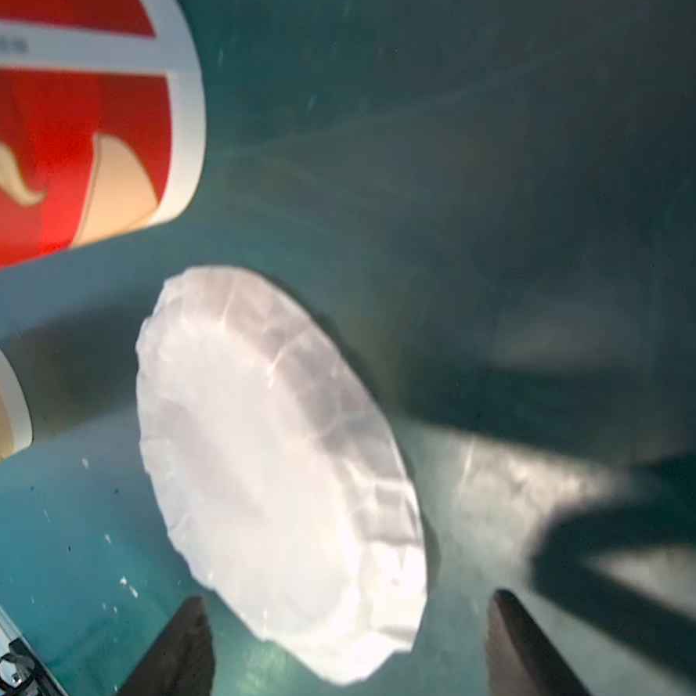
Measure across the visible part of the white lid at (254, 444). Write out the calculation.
Real span ≈ 10.4 cm
Edge pixels: (160, 296), (390, 655)
Apparent span = √((390 − 160)² + (655 − 296)²) = 426 px
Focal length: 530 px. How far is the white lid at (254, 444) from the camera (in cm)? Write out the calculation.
Distance = focal length × real span ÷ apparent span = 530 × 10.4 ÷ 426 = 12.9 cm
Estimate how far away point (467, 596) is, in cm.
11.2
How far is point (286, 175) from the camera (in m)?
0.113
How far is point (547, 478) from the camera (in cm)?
9.2
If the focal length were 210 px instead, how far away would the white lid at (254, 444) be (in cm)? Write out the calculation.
Distance = focal length × real span ÷ apparent span = 210 × 10.4 ÷ 426 = 5.1 cm
